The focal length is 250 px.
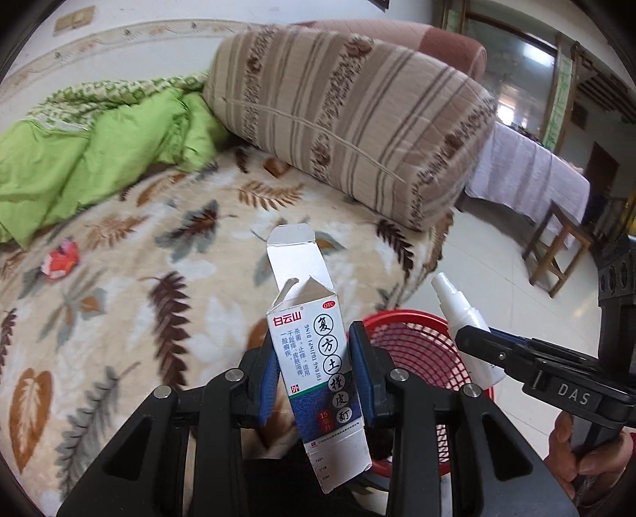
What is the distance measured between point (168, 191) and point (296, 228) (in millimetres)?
504

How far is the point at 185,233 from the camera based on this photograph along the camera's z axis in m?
0.375

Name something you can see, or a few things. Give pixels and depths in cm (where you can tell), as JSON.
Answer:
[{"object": "leaf-patterned blanket", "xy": [159, 278], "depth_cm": 29.3}, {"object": "cloth-covered table", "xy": [529, 175]}, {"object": "large striped folded quilt", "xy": [350, 119], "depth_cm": 40.8}, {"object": "red wrapper", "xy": [62, 261]}, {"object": "bottle", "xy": [461, 314], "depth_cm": 15.1}, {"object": "wooden stool", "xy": [557, 251]}]

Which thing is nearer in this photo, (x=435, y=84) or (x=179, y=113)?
(x=435, y=84)

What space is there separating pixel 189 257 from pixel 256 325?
0.533ft

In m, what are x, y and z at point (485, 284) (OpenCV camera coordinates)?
(0.853, 0.101, 1.021)

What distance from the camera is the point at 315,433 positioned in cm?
9.4

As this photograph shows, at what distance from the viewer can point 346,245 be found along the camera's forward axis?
15.53 inches

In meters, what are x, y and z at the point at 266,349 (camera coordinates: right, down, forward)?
(-0.021, 0.034, 0.093)

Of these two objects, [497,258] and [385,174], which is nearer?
[385,174]

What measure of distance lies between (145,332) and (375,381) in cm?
27.2

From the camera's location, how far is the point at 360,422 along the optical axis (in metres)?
0.103

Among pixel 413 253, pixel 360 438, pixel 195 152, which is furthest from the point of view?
pixel 195 152

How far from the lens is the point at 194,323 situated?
24.8 centimetres

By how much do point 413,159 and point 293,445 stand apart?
0.431 m

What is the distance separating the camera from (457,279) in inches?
40.64

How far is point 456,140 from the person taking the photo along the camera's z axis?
0.311 metres

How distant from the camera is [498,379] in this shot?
120mm
